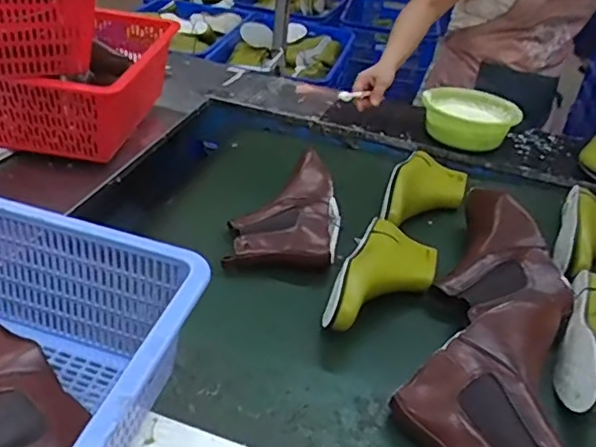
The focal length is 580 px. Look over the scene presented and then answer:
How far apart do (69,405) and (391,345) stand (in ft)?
1.295

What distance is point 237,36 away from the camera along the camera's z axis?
2.206 m

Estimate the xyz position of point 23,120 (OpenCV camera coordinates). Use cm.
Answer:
(-43.0, -16.2, 90.7)

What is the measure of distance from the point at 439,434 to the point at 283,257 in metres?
0.339

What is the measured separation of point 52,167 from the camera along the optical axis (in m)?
0.959

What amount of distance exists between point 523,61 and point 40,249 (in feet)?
3.790

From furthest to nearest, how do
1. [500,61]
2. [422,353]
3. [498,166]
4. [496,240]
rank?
[500,61] > [498,166] > [496,240] > [422,353]

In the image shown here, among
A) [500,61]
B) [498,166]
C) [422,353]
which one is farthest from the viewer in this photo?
[500,61]

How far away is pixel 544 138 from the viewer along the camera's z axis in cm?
125.4

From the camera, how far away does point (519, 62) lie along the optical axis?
136.2 cm

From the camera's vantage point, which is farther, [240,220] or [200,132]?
[200,132]

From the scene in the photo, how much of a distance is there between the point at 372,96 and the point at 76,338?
790 mm

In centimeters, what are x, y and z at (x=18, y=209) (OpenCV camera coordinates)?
(-28.1, -1.4, 58.2)

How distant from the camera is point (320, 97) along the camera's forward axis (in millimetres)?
1298

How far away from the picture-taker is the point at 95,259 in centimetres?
57.9

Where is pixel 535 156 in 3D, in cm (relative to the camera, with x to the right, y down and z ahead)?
(47.6, -13.5, 118.1)

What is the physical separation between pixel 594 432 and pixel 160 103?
954 millimetres

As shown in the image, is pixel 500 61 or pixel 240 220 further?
pixel 500 61

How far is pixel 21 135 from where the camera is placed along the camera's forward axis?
0.926 m

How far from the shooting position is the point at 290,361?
717mm

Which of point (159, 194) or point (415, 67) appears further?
point (415, 67)

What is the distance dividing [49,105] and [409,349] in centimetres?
63.7

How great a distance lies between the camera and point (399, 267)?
83.1 cm
